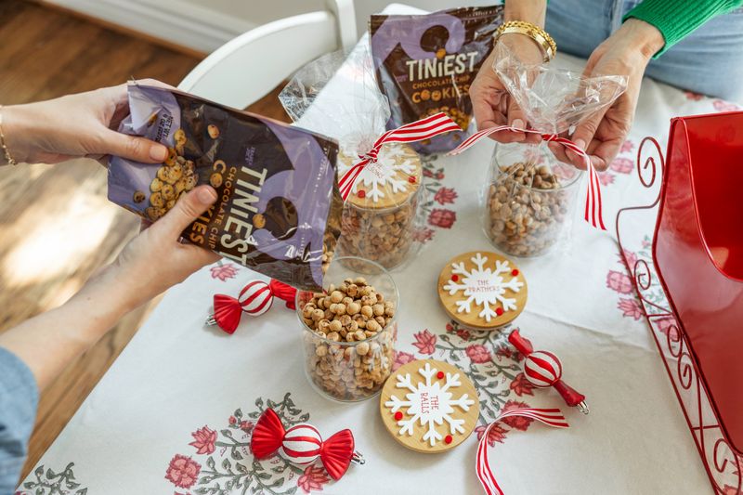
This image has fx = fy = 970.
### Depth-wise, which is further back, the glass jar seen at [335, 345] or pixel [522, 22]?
Between the glass jar seen at [335, 345] and pixel [522, 22], the one lying at greater depth is pixel [522, 22].

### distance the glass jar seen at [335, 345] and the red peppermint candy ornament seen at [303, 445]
The vector from the glass jar seen at [335, 345] to the red peppermint candy ornament seen at [303, 445] has a length of 0.089 m.

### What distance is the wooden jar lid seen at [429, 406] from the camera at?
The distance between the lens and the wooden jar lid seen at [429, 406] is 0.869 m.

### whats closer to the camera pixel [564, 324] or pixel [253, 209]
Between pixel [253, 209] and pixel [564, 324], the nearer to the camera turns out to be pixel [253, 209].

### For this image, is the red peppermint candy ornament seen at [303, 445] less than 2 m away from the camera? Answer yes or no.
yes

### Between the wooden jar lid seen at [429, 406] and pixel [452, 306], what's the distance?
The Euclidean distance from the wooden jar lid seen at [429, 406] to pixel [452, 306] measures 0.112 m.

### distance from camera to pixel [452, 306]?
The image puts pixel [452, 306] at a depth of 0.936 m.

